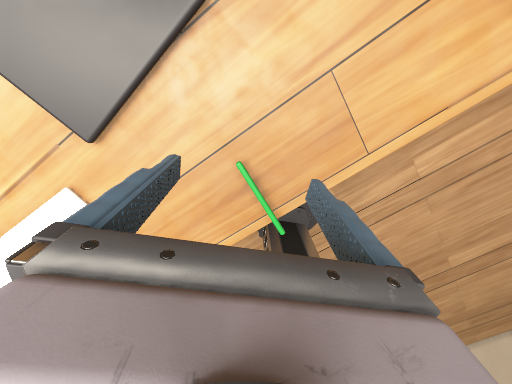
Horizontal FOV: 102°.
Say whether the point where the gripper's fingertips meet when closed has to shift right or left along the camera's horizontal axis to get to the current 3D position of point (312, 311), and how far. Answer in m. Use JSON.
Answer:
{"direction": "right", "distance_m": 0.026}

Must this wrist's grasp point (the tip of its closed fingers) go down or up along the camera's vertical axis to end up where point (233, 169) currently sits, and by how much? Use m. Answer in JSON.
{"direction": "up", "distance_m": 0.023}

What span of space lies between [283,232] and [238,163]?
152 millimetres

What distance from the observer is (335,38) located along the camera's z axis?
263 millimetres

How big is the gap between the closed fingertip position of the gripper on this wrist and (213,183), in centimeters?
14.8

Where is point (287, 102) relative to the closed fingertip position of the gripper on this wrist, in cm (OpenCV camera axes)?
(5.4, -11.3, 8.5)

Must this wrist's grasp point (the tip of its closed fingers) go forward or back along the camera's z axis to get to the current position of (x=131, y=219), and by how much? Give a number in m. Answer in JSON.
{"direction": "back", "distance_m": 0.092}

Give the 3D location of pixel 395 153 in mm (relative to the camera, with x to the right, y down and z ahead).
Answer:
(741, -205, 1100)

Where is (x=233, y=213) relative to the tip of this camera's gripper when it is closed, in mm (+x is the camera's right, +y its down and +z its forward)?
(-31, 52, 160)

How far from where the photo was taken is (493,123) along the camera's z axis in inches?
41.33

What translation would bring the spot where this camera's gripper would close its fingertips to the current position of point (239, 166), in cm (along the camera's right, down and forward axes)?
(-1.6, -2.6, 11.3)

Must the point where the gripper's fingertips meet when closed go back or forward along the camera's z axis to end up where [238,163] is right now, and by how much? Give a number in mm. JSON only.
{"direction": "forward", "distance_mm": 112}

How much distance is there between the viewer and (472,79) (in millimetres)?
288

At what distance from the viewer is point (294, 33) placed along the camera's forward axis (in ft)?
0.851

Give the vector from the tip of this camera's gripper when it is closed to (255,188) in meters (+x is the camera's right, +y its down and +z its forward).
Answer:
(0.009, 0.008, 0.130)

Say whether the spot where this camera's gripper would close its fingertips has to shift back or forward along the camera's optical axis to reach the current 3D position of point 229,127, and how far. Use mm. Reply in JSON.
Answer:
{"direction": "forward", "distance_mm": 97}

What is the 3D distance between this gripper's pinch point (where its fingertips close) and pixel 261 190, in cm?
14.4

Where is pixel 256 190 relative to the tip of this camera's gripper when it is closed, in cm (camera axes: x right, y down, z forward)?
(1.0, 1.1, 13.2)
